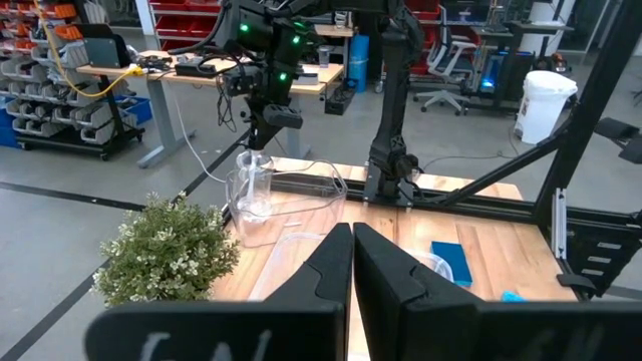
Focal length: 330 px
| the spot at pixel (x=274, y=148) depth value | 2.97 m. |
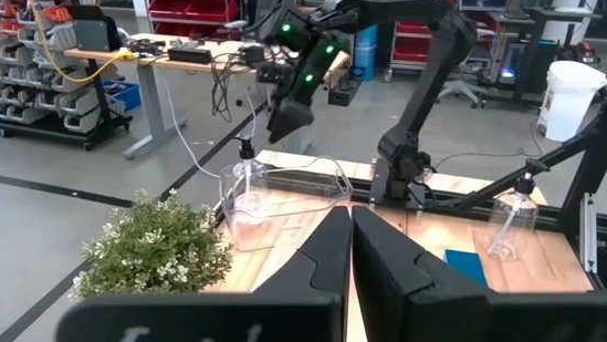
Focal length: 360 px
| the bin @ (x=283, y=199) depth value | 0.85 m. |
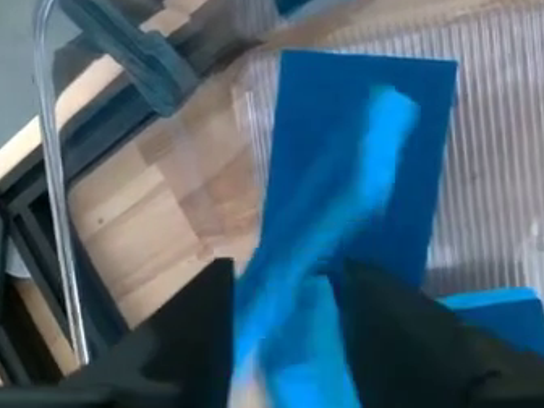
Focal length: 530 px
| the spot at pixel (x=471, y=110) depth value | 0.20 m. |
